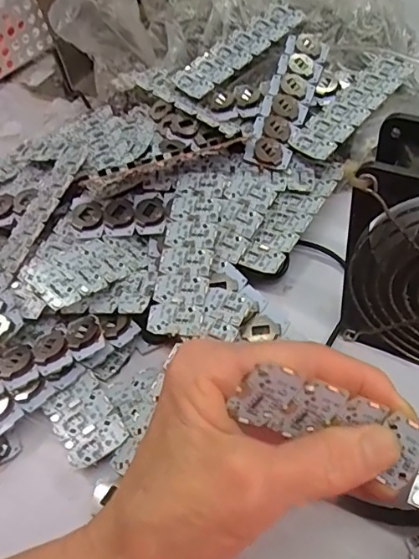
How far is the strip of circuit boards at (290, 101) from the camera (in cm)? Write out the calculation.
Edges: (314, 36), (262, 166)
True size ≈ 9.4 cm
Size in pixels = √((314 − 262)² + (166 − 36)²) = 140 px
Focal length ≈ 500 px
Distance from the camera = focal length × true size ÷ size in pixels = 500 × 9.4 ÷ 140 = 33.6 cm
